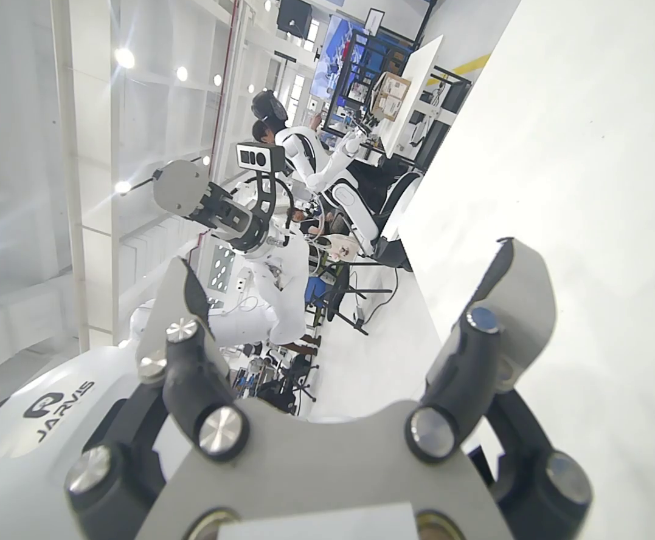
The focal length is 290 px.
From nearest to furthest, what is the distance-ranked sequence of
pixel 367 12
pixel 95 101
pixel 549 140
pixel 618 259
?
pixel 618 259
pixel 549 140
pixel 95 101
pixel 367 12

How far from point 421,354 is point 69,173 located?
166.92 inches

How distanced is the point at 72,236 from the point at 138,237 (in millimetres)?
1125

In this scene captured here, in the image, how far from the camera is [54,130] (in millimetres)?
2974

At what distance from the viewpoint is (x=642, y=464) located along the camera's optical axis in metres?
0.15

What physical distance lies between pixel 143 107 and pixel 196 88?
1.01 metres

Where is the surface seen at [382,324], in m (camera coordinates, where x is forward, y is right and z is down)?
(2.473, 0.516, 0.459)

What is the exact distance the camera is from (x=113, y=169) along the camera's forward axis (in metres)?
3.40

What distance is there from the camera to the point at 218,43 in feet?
15.20

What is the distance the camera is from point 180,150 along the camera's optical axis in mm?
4814

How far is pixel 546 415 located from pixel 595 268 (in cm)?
11.8

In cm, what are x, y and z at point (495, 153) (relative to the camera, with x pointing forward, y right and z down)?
(36.7, 24.3, -16.7)

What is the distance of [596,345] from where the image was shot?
0.625 ft

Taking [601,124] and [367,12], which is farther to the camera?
[367,12]

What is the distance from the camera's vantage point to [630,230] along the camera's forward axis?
0.19m

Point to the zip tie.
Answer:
(140, 183)

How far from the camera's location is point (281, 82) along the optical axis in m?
5.21

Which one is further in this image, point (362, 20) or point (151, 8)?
point (362, 20)
